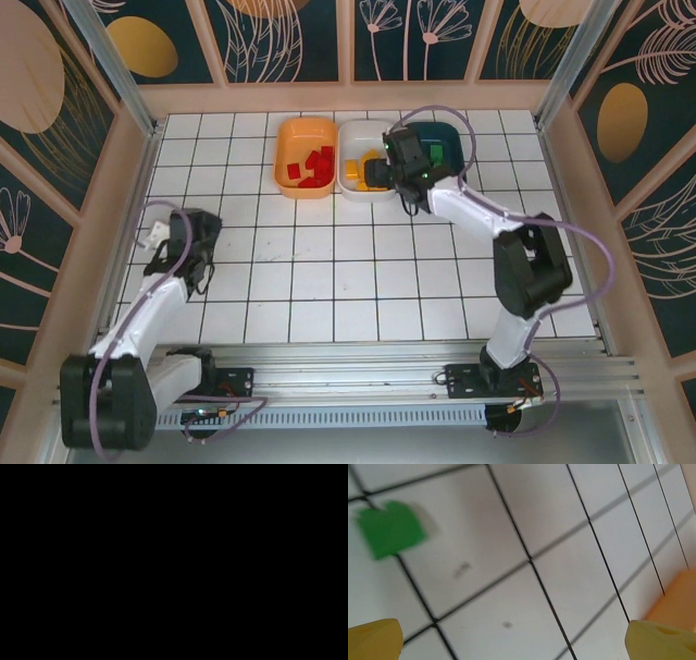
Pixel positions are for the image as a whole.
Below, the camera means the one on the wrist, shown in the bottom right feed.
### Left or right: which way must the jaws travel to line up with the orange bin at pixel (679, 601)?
right

